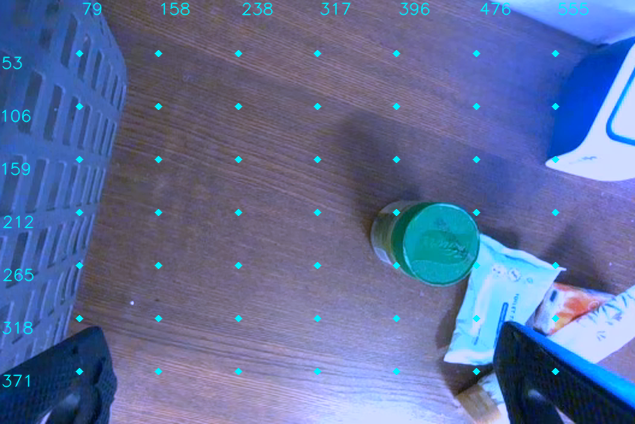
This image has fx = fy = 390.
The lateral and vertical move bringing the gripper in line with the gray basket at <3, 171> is 126 millimetres left and 15 millimetres up.
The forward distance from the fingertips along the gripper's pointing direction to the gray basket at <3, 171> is 81 millimetres.
